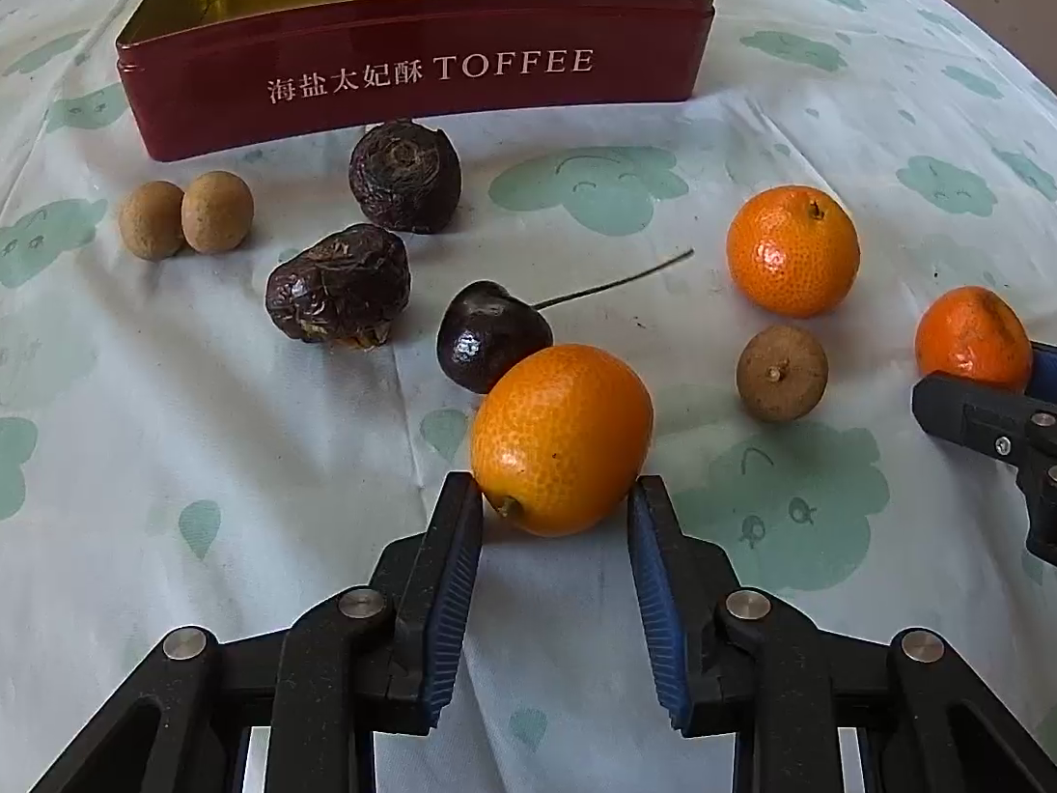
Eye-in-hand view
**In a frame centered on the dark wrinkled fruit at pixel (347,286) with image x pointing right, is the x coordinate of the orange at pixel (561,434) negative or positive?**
positive

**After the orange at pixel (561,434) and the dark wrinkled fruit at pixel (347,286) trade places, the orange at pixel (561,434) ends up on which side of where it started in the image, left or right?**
left

